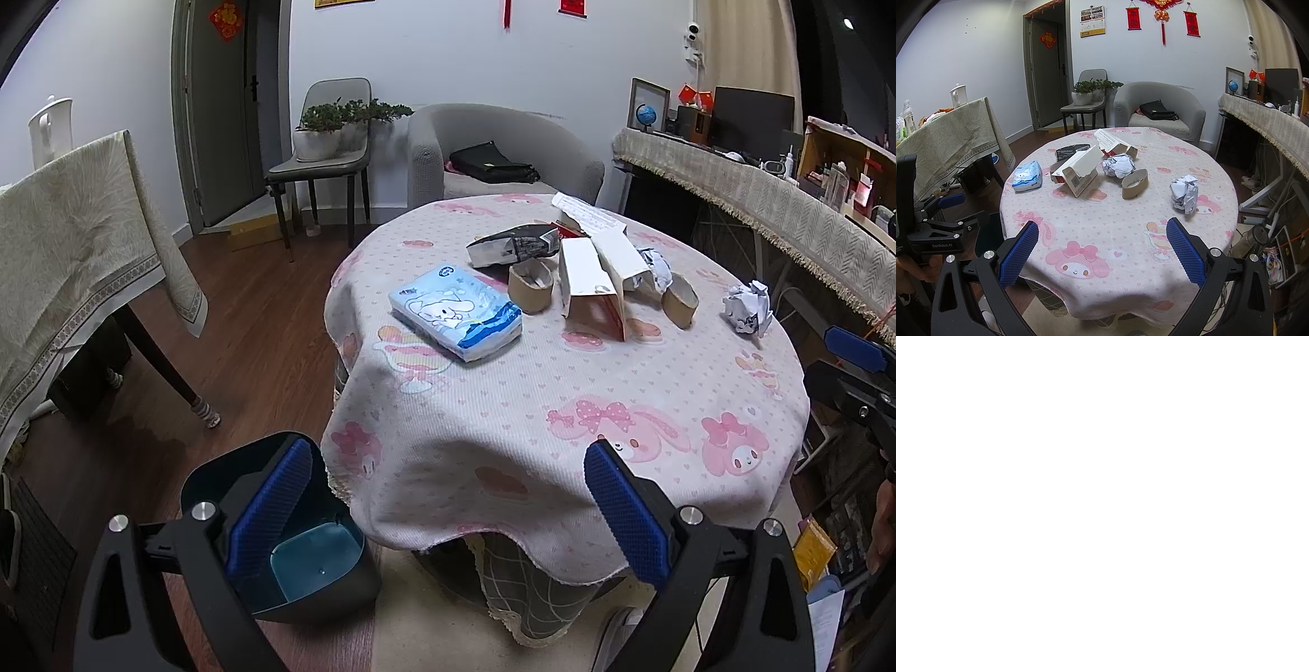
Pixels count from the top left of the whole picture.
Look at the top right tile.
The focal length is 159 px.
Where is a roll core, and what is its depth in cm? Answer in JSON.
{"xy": [1135, 184], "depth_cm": 23.6}
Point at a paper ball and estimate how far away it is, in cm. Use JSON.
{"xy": [1119, 165], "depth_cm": 25.9}
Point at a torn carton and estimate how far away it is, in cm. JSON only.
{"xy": [1080, 170], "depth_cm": 22.9}
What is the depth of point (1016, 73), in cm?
173.7
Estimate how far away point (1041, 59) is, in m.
1.964
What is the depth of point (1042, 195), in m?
0.258
